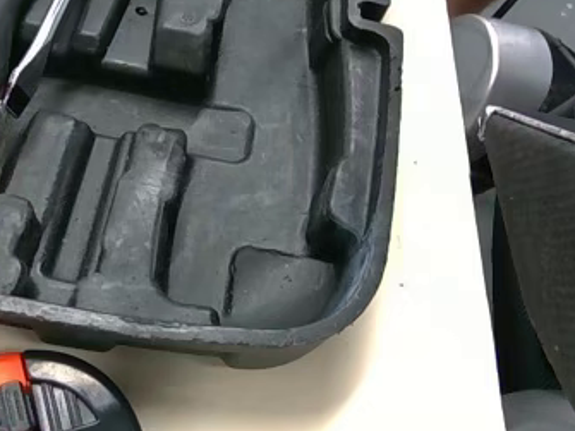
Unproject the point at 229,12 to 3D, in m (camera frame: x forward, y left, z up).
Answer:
(0.231, 0.021, 0.071)

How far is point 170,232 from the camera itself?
17.7 centimetres

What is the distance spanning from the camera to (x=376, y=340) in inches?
7.47

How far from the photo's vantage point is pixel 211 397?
0.560 feet

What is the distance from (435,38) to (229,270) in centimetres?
13.9

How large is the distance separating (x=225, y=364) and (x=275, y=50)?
0.360 ft

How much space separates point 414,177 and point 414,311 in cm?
4.8

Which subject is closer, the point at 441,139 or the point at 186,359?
the point at 186,359

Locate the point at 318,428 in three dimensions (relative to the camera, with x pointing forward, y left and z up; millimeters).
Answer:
(173, -7, -53)

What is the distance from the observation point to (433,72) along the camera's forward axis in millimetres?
254

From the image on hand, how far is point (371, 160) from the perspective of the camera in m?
0.187

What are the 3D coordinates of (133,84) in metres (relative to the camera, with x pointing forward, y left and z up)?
(0.204, 0.048, 0.041)

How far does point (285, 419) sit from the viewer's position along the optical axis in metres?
0.173

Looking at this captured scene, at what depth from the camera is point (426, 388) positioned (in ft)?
0.608

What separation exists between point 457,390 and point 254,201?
74 mm

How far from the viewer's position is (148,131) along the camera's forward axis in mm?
179

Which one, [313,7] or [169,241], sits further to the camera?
[313,7]

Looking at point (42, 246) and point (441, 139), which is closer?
point (42, 246)

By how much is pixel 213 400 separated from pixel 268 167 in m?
0.070

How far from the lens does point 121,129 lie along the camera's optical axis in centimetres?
19.8

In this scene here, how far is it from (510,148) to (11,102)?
0.468 ft
